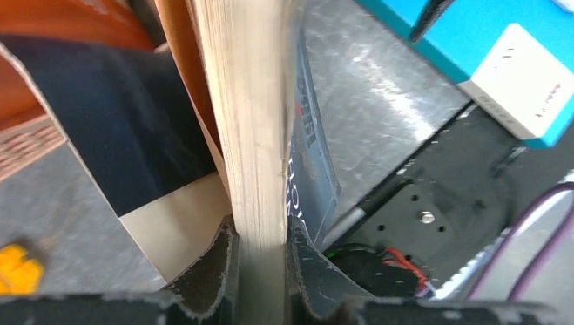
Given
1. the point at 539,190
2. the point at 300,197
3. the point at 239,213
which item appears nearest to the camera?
the point at 239,213

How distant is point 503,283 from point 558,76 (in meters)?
0.197

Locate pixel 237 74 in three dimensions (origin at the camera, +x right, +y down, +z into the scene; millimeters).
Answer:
(-13, -22, 97)

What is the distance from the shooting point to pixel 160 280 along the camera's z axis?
13.26 inches

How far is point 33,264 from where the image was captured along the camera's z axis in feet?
1.003

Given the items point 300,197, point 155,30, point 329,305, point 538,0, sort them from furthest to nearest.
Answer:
point 538,0
point 155,30
point 300,197
point 329,305

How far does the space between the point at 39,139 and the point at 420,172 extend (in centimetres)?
31.2

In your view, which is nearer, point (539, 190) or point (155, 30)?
point (155, 30)

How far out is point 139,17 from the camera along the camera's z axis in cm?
29.8

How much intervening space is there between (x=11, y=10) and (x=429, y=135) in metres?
0.314

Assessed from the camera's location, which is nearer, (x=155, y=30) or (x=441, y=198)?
(x=155, y=30)

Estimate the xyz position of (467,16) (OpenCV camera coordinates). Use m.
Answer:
(0.146, -0.118, 0.316)

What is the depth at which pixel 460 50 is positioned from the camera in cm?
31.6

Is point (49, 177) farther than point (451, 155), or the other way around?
point (451, 155)

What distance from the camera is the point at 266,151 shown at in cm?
10.6

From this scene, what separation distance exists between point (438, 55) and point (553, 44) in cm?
10.0

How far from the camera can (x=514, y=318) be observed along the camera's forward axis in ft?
0.109

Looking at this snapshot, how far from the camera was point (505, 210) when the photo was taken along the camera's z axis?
358 mm

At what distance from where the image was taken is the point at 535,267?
370mm

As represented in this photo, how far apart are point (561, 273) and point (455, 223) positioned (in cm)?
12.6

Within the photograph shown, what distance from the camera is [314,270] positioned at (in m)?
0.090

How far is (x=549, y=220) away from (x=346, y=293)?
0.377 metres

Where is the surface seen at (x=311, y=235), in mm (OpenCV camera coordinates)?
(13, 40, 203)
